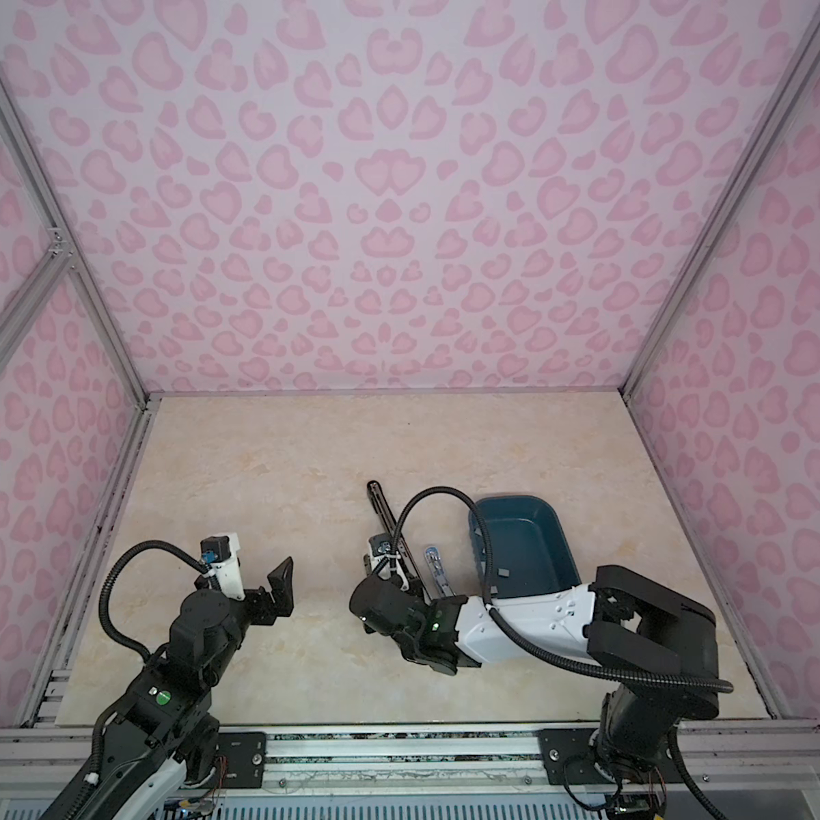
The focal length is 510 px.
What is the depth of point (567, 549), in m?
0.899
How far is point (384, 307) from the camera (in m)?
1.097
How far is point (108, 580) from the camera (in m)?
0.550
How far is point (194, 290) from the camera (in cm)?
105.6
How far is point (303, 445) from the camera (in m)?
1.136
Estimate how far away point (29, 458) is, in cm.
88.3
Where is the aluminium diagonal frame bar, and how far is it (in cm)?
(22, 307), 81.5 cm
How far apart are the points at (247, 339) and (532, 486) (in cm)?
69.7
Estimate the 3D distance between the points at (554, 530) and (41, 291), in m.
0.978
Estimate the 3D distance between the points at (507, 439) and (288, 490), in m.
0.496
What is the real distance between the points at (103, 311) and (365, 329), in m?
0.551
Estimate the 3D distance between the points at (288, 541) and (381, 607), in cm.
39.0
